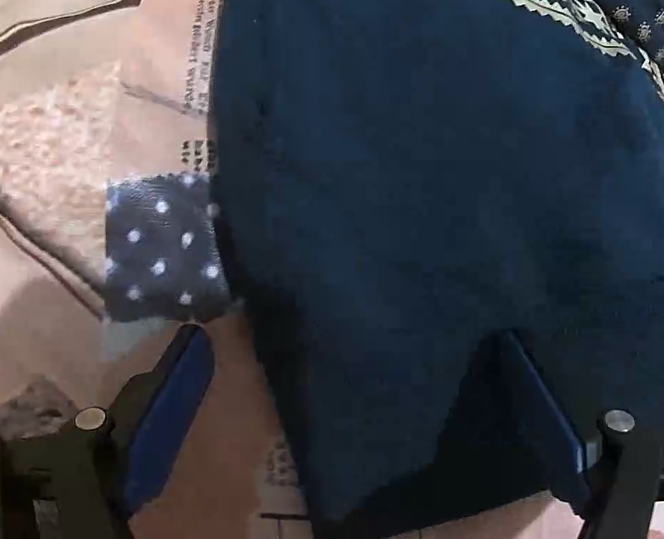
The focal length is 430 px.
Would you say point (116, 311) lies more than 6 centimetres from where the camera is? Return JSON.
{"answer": true}

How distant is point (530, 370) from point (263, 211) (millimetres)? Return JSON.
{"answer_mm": 76}

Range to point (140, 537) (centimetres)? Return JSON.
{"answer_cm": 9.4}

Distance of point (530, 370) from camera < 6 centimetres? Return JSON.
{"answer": false}

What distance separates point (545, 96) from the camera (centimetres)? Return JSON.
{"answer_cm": 13.1}

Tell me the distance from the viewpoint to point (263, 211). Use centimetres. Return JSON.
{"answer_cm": 11.0}

